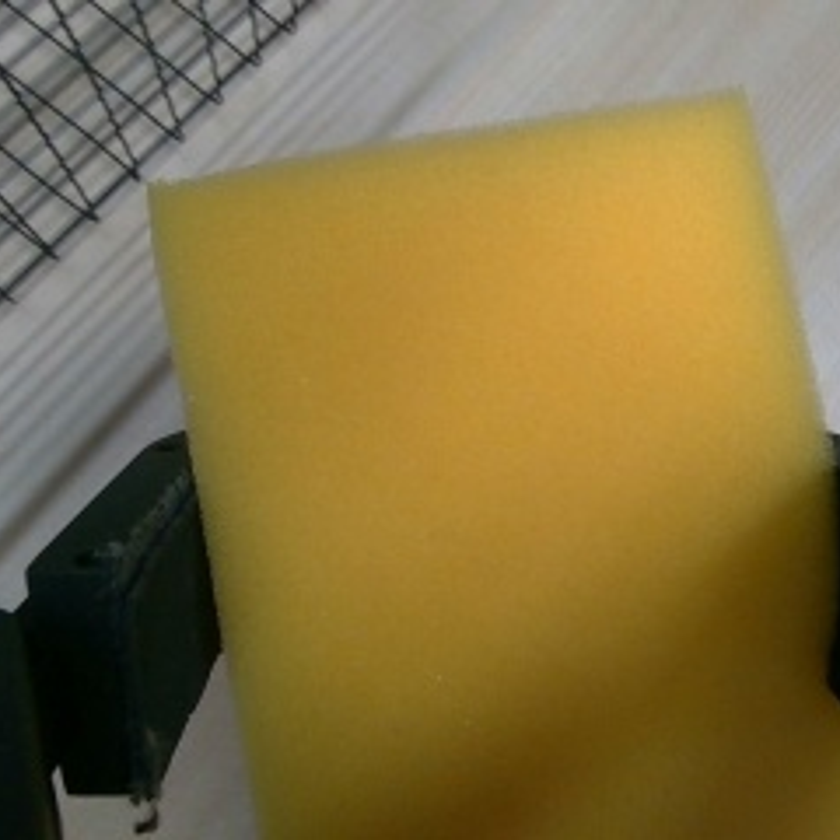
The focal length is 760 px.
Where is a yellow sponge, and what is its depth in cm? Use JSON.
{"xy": [512, 449], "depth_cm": 7.8}
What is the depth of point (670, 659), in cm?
7.9
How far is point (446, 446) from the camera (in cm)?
7.7
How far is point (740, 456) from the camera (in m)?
0.08
